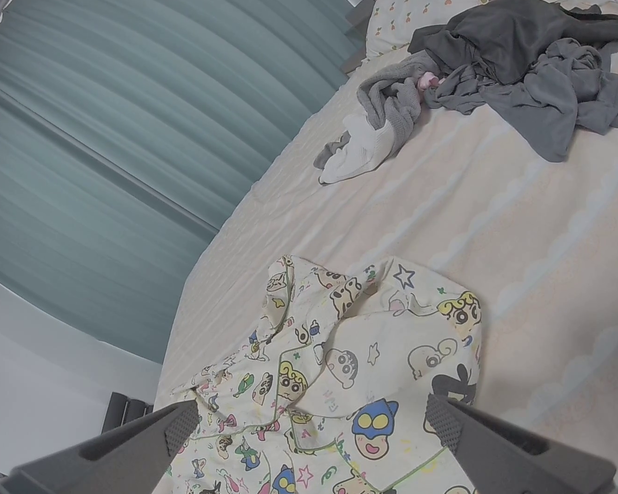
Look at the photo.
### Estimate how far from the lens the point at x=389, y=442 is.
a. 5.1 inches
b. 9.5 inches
a.

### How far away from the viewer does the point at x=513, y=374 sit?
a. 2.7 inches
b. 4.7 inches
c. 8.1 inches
b.

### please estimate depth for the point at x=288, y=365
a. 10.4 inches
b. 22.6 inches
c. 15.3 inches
a.

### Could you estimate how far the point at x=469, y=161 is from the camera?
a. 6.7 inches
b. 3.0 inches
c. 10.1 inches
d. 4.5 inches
c.

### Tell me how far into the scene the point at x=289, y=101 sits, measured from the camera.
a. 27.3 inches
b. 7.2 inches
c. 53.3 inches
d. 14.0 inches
c.

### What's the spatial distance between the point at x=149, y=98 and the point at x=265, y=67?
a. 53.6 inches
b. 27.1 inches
b.

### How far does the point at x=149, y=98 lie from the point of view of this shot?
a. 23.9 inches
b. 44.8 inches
b.

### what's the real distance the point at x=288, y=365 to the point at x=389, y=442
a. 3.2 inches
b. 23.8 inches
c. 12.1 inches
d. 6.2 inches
d.

